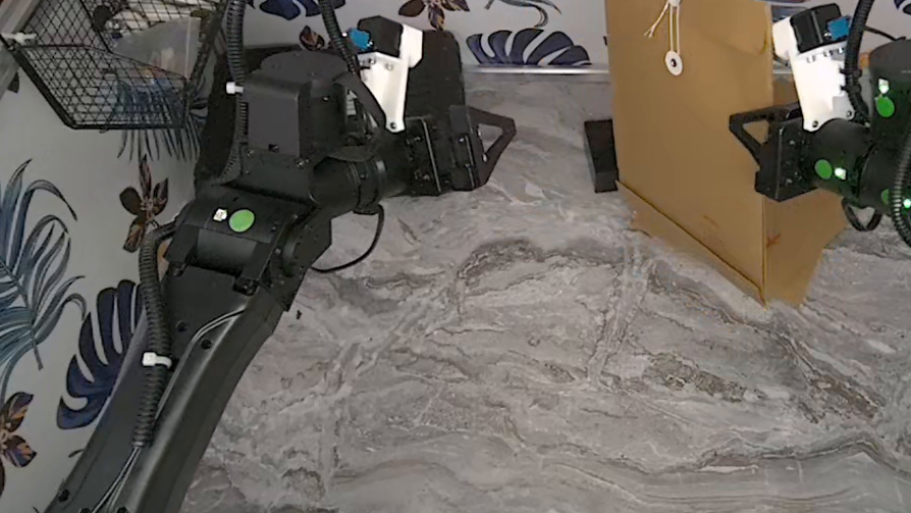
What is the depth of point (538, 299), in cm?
98.8
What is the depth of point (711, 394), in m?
0.911
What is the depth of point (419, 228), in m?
1.055
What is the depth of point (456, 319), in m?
0.971
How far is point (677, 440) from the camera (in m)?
0.873
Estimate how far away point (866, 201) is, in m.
0.551
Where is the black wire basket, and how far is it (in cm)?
(101, 18), 85.8 cm
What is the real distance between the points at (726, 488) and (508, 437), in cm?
24.9
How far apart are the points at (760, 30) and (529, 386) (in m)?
0.524
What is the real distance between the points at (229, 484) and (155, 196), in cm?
42.5
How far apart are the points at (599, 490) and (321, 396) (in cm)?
34.4
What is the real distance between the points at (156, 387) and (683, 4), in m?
0.507
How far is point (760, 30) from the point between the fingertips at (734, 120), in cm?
10.6
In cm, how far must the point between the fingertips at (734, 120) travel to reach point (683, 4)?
11.5
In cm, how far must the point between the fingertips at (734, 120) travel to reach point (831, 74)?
12.0
